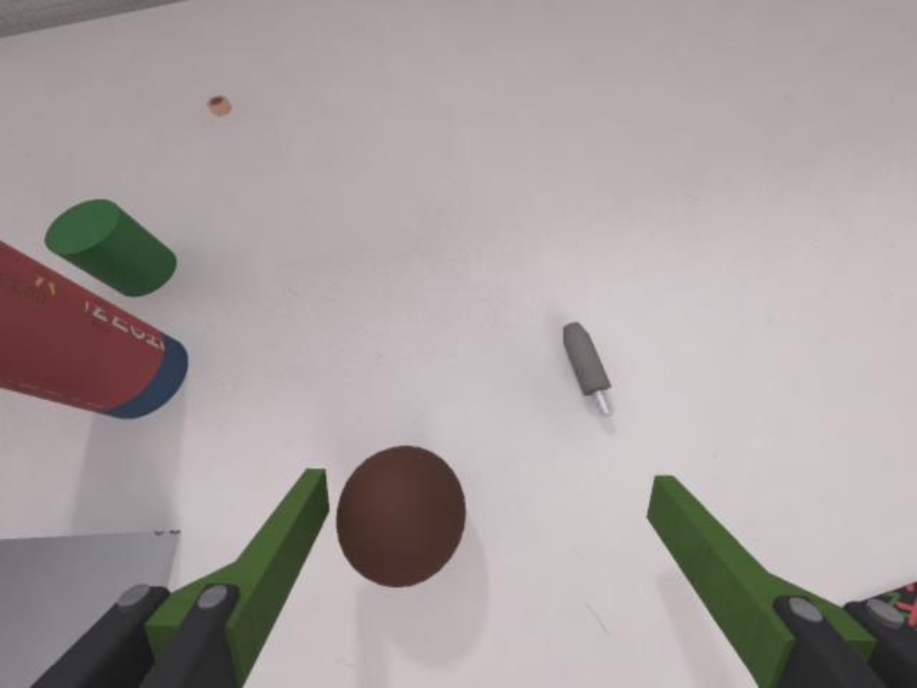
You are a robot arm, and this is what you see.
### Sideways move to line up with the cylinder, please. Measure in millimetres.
175 mm left.

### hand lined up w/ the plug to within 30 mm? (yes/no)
No.

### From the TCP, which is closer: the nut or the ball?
The ball.

